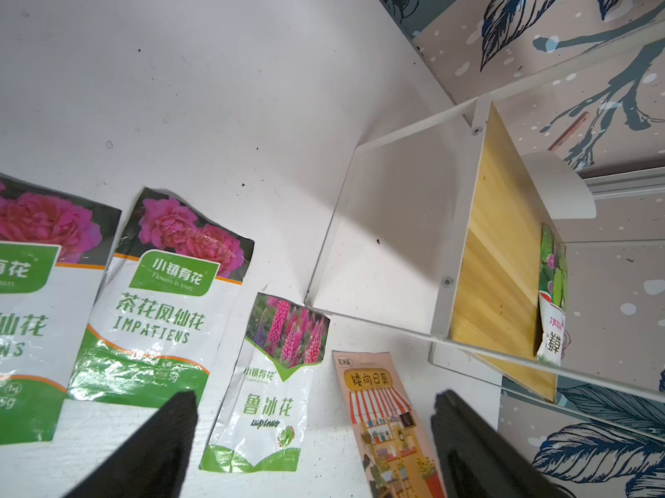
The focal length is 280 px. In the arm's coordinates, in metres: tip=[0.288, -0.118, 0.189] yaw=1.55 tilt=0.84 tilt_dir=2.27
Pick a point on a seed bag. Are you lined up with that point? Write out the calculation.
Seed bag: pixel (16, 242)
Where the gripper would land if lowered vertically: (179, 317)
Offset right in the image ≈ -0.093 m
Offset up in the image ≈ 0.055 m
Image right, in the arm's axes = (cos(yaw), sin(yaw)) = (cos(1.55), sin(1.55)) = (0.021, 1.000)
Image up, in the arm's axes = (-sin(yaw), cos(yaw)) = (-1.000, 0.021)
Move = offset right × image right + offset up × image up = -0.093 × (0.021, 1.000) + 0.055 × (-1.000, 0.021) = (-0.057, -0.092) m
New position = tip + move = (0.288, -0.118) + (-0.057, -0.092) = (0.231, -0.210) m
Length of the move = √((-0.057)² + (-0.092)²) = 0.108 m
Lined up (within 0.02 m)? 0.108 ≥ 0.02, so no
